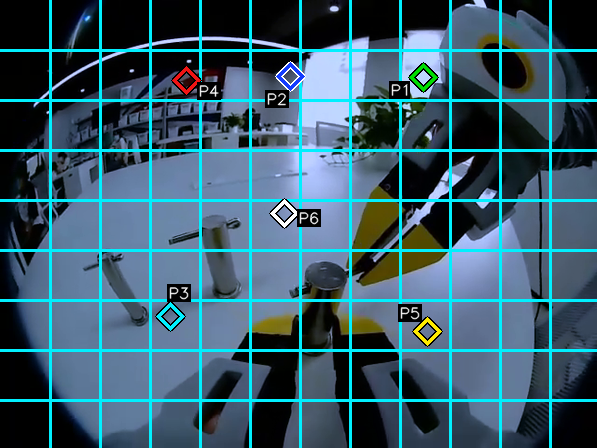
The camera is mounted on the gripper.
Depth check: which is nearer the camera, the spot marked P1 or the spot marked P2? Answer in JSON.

{"answer": "spot marked P1"}

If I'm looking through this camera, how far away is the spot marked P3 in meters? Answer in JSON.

{"answer_m": 0.113}

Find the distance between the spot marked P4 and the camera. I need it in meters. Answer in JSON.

{"answer_m": 3.176}

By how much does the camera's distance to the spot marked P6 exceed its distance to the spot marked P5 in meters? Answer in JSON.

{"answer_m": 0.164}

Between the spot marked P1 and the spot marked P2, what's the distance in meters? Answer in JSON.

{"answer_m": 3.524}

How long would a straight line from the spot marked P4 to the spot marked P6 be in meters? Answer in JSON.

{"answer_m": 5.654}

